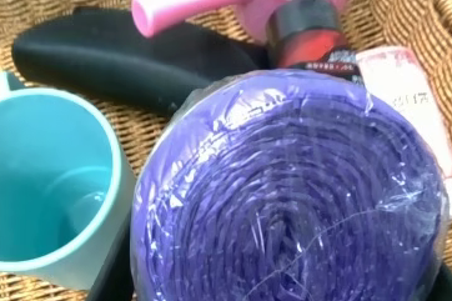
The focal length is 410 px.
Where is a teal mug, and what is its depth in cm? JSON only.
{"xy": [21, 190], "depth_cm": 21.5}
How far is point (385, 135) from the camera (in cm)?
7.4
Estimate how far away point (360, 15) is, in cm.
30.3
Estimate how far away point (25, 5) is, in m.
0.290
